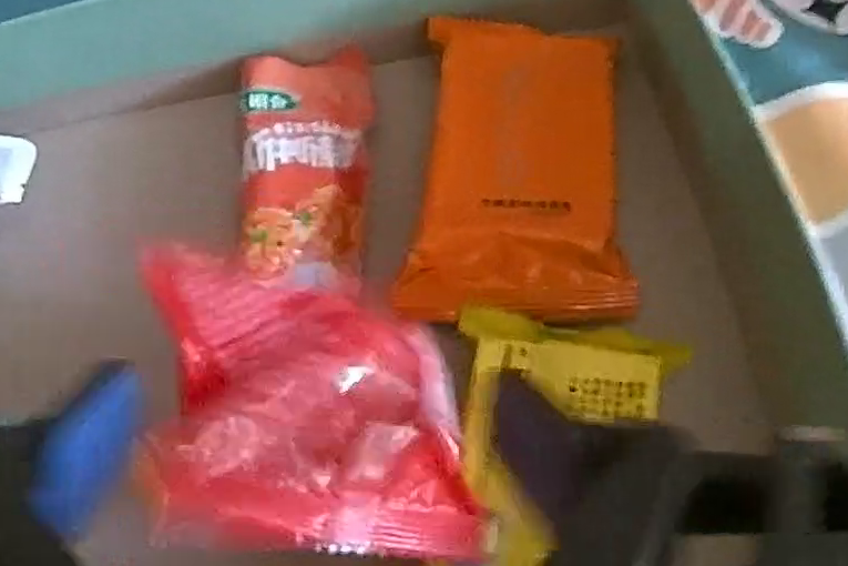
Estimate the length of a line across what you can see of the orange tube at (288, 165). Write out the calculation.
True span ≈ 4.3 cm
Opposite edges: (242, 166), (370, 165)
Span in pixels = sqrt((370 - 242)^2 + (166 - 165)^2) = 128 px
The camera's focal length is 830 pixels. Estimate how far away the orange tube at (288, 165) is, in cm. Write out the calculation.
Depth = focal length * true span / span in pixels = 830 * 4.3 / 128 = 27.9 cm
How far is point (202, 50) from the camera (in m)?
0.306
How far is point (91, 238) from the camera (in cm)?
29.4
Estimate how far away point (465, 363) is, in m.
0.231
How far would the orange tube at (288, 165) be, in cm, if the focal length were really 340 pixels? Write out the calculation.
Depth = focal length * true span / span in pixels = 340 * 4.3 / 128 = 11.4 cm
